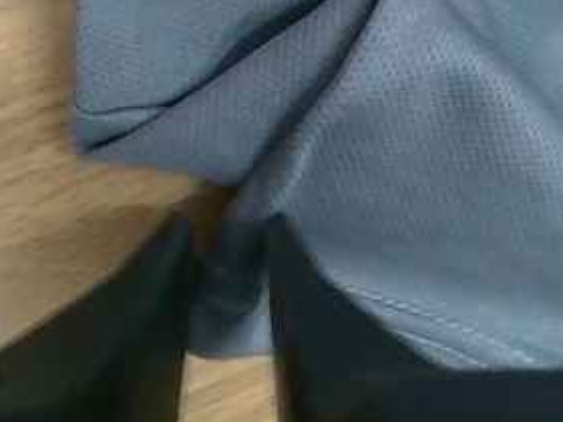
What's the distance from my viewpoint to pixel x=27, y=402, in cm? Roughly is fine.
6 cm
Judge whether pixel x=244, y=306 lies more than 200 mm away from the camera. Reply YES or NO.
NO
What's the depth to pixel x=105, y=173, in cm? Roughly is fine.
15 cm
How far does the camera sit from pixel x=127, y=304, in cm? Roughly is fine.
10 cm
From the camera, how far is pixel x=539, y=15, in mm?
152 mm
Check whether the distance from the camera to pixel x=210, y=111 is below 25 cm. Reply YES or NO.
YES
